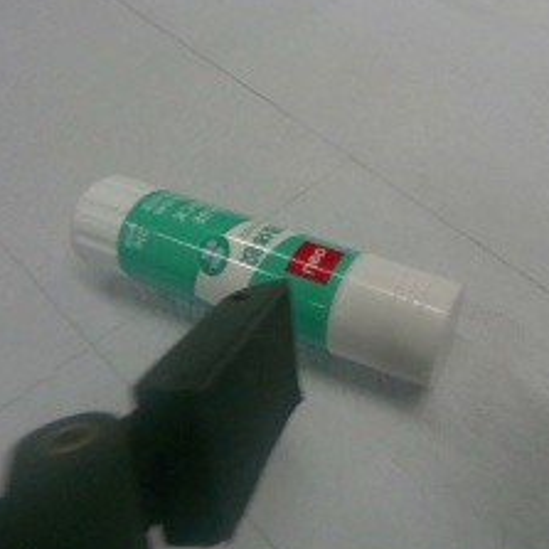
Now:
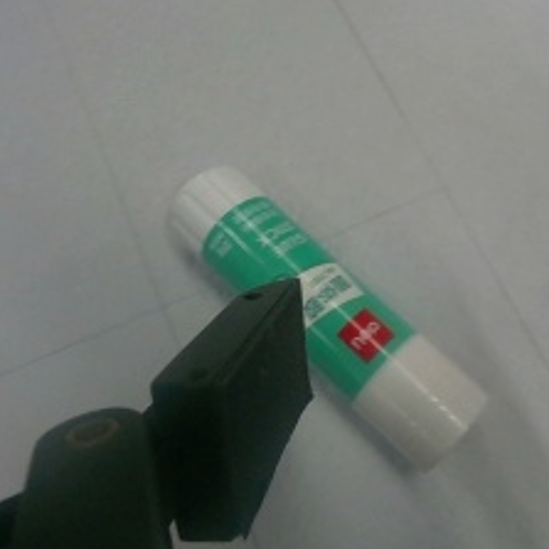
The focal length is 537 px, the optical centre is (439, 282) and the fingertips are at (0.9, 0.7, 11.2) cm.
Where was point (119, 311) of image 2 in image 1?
[42, 365]
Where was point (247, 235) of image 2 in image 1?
[160, 219]
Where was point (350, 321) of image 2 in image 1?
[292, 259]
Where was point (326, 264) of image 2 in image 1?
[251, 220]
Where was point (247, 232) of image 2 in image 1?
[159, 216]
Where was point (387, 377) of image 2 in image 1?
[350, 293]
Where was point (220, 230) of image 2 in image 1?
[129, 228]
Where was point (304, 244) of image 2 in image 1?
[220, 212]
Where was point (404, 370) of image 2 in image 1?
[361, 282]
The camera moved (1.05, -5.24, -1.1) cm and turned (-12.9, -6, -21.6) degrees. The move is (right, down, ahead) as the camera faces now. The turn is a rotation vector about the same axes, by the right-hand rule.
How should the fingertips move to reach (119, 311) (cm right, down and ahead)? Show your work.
Match in image 1: (42, 365)
Lens distortion: small
Corrected for the turn = (42, 365) rotated by (12.9, 6, 21.6) degrees = (135, 110)
Disparity in y = 110 - 311 = -201 px
Pixels from centre = 110 - 282 = -172 px
Depth = (focal length * move down - pixels from centre * move ahead) / disparity = (537 * (-5.24) - (-172) * (-1.1)) / (-201) = (-2813.88 - 189.2) / (-201) = -3003.08 / (-201) = 14.9 cm
Right of the camera = (x - centre x) * depth / focal length = (119 - 439) * 14.9 / 537 = -8.9 cm
Down from the camera = (y - centre y) * depth / focal length = (311 - 282) * 14.9 / 537 = 0.8 cm
From the fingertips = (right, down, depth) - fingertips = (-8.9, 0.8, 14.9) - (0.9, 0.7, 11.2) = (-9.8, 0.1, 3.7) cm
Between the fingers? no
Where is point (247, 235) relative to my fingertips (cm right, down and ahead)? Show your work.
Match in image 1: (160, 219)
Lens distortion: small
Corrected for the turn = (160, 219) rotated by (12.9, 6, 21.6) degrees = (276, 6)
Disparity in y = 6 - 235 = -229 px
Pixels from centre = 6 - 282 = -276 px
Depth = (focal length * move down - pixels from centre * move ahead) / disparity = (537 * (-5.24) - (-276) * (-1.1)) / (-229) = (-2813.88 - 303.6) / (-229) = -3117.48 / (-229) = 13.6 cm
Right of the camera = (x - centre x) * depth / focal length = (247 - 439) * 13.6 / 537 = -4.9 cm
Down from the camera = (y - centre y) * depth / focal length = (235 - 282) * 13.6 / 537 = -1.2 cm
From the fingertips = (right, down, depth) - fingertips = (-4.9, -1.2, 13.6) - (0.9, 0.7, 11.2) = (-5.8, -1.9, 2.4) cm
Between the fingers? no
